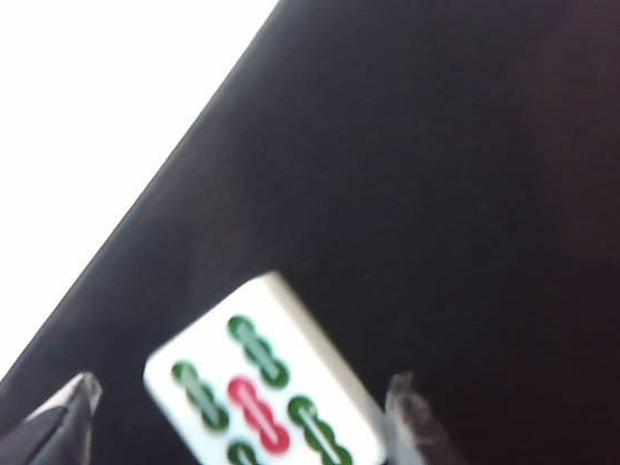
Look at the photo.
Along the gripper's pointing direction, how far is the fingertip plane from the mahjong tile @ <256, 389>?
The mahjong tile @ <256, 389>: 0.6 cm.

